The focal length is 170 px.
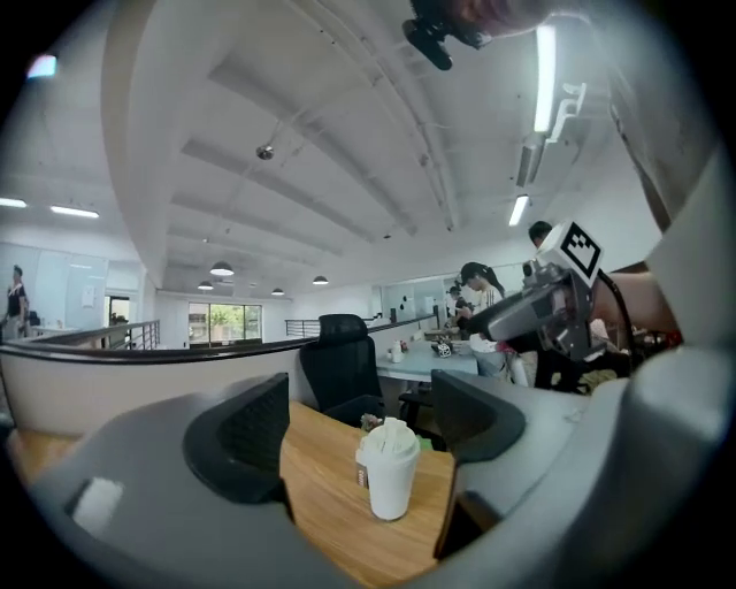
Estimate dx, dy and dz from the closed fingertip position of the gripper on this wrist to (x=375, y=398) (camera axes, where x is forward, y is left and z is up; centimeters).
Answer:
(81.2, -6.7, -57.9)

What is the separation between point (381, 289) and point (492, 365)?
4.811 m

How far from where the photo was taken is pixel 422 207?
13.382 ft

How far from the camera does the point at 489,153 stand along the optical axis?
6.700 feet

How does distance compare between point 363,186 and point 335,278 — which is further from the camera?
point 335,278

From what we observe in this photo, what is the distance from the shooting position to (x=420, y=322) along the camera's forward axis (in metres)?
2.890

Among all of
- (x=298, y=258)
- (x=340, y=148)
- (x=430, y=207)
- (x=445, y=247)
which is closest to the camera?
(x=340, y=148)

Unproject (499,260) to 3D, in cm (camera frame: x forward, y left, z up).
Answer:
(401.4, -377.0, 84.7)

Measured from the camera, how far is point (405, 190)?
3.448 meters

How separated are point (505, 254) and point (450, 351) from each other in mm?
4407

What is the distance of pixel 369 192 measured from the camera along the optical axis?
10.529 feet

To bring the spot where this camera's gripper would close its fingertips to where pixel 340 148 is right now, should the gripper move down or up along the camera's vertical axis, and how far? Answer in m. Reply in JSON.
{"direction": "up", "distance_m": 2.370}

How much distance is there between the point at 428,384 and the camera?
2315mm

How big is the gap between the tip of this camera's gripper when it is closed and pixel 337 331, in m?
0.924

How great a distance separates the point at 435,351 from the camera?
1.425 meters

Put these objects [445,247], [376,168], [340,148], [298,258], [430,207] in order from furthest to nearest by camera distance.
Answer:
[298,258] → [445,247] → [430,207] → [376,168] → [340,148]

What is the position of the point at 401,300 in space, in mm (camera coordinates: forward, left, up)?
(5533, -1273, -311)

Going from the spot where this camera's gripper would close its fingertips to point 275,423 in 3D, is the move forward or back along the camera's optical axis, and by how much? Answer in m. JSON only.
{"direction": "back", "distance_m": 0.046}

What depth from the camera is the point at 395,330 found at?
187.3 cm

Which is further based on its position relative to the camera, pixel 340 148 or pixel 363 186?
pixel 363 186

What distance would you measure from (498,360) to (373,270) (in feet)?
16.636

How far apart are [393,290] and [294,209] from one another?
12.498 feet

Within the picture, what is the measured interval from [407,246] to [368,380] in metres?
5.071

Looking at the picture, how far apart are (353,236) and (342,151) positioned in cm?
323.7

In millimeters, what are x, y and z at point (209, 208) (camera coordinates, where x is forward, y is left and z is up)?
(3028, 3552, 1924)

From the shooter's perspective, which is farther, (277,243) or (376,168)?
(277,243)

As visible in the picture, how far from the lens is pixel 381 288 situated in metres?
5.835
